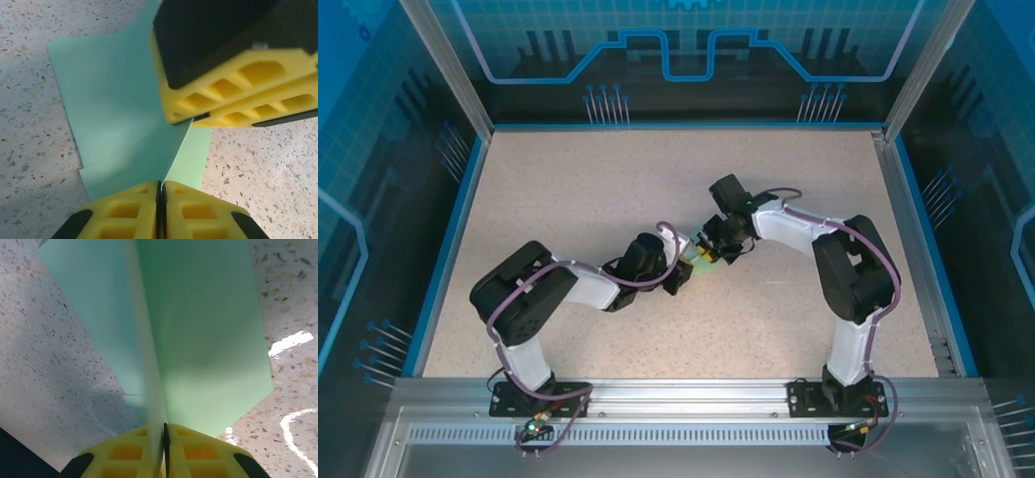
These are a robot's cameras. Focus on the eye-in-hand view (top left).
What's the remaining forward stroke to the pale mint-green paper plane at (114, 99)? 6 cm forward.
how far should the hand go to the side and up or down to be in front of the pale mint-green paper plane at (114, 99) Correction is 3 cm to the left and 2 cm up.
